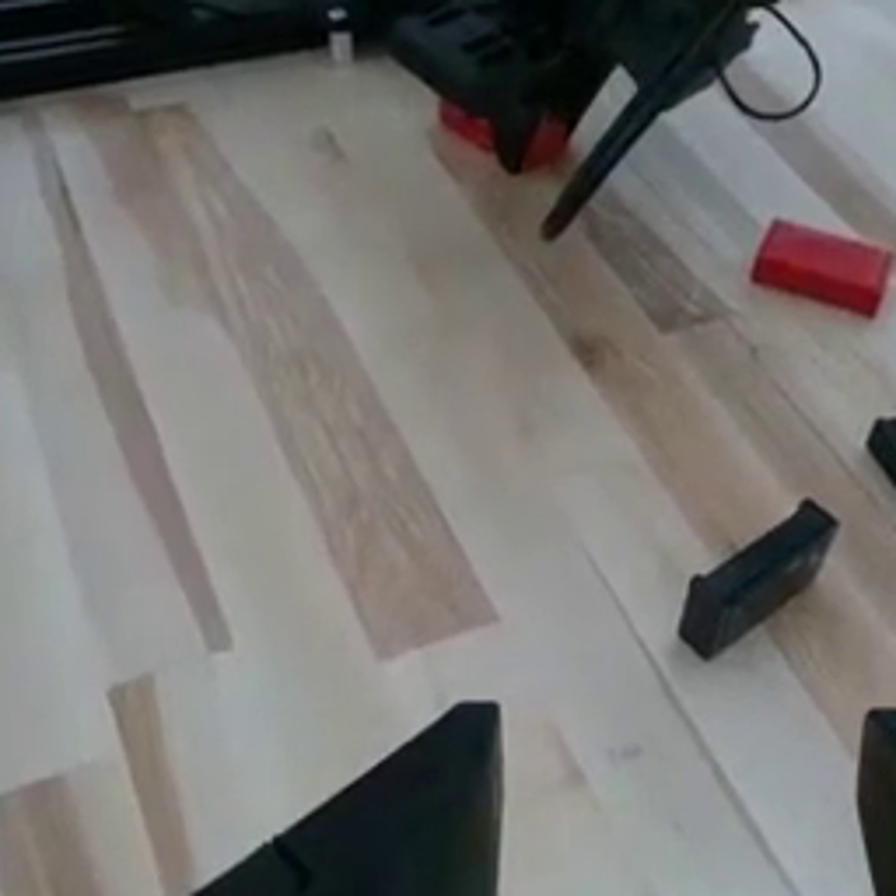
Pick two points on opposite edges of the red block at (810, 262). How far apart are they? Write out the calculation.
Physical span ≈ 6.1 cm
Opposite edges: (762, 248), (886, 285)
Span in the image = √((886 − 762)² + (285 − 248)²) = 129 px
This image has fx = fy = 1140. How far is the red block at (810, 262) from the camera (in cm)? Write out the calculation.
Depth = focal length × physical span / span in the image = 1140 × 6.1 / 129 = 53.9 cm
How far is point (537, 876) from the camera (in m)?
0.36
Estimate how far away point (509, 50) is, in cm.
50.2
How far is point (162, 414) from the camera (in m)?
0.46
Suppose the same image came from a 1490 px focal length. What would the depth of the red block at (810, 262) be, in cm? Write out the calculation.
Depth = focal length × physical span / span in the image = 1490 × 6.1 / 129 = 70.5 cm
